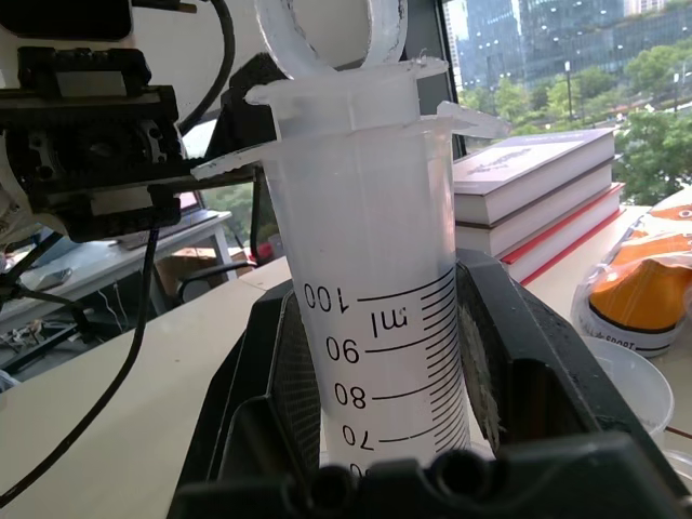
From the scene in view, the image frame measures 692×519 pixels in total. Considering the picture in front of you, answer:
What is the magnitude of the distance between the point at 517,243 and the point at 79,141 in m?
0.36

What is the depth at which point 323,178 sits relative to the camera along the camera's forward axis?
0.07m

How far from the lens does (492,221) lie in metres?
0.38

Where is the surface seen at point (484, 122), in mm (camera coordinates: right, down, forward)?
(26, -24, 78)

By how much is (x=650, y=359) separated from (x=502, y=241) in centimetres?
14.5

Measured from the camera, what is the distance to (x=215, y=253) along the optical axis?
115.4 centimetres

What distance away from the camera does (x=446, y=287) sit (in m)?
0.08

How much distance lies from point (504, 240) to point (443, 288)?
0.34 m

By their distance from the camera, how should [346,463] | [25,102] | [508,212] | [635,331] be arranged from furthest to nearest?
1. [508,212]
2. [635,331]
3. [25,102]
4. [346,463]

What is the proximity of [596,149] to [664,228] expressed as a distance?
0.448 ft

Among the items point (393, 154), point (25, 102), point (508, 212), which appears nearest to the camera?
point (393, 154)

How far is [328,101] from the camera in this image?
0.222ft

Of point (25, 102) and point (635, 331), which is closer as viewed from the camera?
point (25, 102)

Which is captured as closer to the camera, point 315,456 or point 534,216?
point 315,456

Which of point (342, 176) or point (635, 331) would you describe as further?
point (635, 331)

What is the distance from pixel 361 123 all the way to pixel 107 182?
10.8cm

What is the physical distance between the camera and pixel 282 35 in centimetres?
7.1

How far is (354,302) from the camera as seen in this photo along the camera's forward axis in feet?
0.24

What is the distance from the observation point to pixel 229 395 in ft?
0.21

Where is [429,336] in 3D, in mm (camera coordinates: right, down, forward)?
(16, 14, 79)

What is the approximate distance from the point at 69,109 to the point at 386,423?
5.19 inches

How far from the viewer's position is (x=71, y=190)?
0.14 m

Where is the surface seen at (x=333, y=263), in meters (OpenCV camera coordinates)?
(-0.001, 0.001, 0.073)
